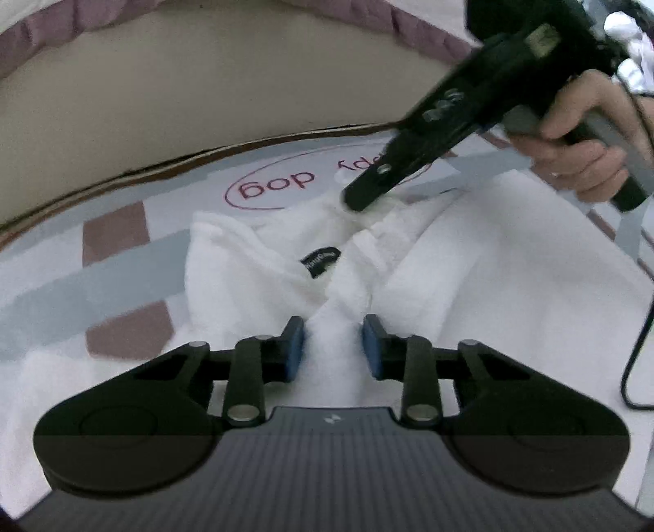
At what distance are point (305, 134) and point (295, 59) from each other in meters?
0.11

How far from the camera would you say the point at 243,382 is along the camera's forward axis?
74 millimetres

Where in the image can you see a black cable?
(638, 348)

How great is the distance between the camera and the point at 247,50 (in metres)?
0.27

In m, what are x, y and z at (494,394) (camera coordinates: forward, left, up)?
(0.062, -0.040, -0.034)

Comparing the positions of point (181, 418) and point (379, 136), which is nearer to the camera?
point (181, 418)

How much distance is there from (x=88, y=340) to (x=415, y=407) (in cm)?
22.2

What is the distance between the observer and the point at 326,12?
0.27 metres

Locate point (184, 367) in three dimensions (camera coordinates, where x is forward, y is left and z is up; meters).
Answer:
(0.078, 0.043, -0.032)

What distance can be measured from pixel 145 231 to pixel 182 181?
0.268ft

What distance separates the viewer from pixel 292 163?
0.36 meters

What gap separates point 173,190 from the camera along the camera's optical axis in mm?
288

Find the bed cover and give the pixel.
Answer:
(123,266)

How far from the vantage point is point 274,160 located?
0.35m

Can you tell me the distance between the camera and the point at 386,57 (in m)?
0.35

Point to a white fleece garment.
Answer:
(470, 266)

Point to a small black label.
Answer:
(321,262)

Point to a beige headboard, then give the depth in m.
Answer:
[204,82], 0.272 m

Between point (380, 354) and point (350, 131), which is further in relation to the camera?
point (350, 131)

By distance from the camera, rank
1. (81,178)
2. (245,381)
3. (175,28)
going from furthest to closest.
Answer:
(81,178) > (175,28) > (245,381)

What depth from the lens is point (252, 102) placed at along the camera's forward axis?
1.046ft

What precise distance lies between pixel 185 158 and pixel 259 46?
15.5cm
